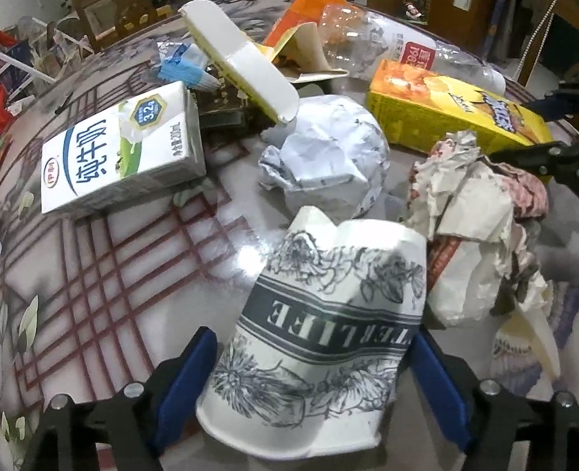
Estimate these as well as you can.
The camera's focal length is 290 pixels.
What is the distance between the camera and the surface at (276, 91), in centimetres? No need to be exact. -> Estimated at 11cm.
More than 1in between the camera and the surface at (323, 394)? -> yes
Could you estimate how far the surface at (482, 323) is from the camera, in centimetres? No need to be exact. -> It's roughly 11cm from the lens.
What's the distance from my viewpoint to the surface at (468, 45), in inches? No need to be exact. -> Close to 62in.
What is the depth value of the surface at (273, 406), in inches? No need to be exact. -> 3in, roughly.
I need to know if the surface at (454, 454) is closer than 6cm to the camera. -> no
